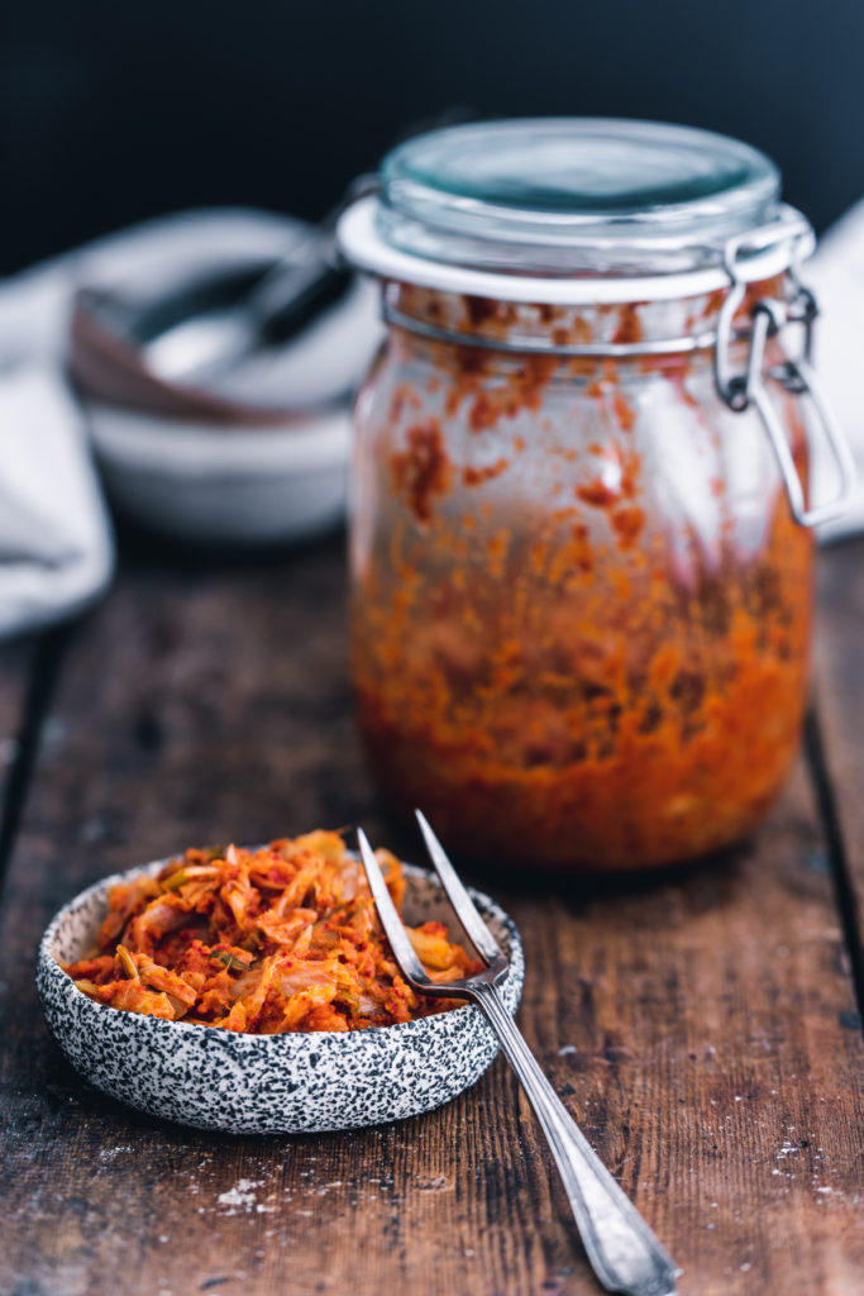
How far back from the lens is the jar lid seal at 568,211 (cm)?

Approximately 52.4 cm

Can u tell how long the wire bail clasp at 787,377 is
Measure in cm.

Approximately 6.8 cm

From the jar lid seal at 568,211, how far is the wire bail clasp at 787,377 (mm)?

Approximately 72 mm

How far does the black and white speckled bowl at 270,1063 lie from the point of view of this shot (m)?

Approximately 0.467 m

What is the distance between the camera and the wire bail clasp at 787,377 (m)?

Approximately 0.558 m

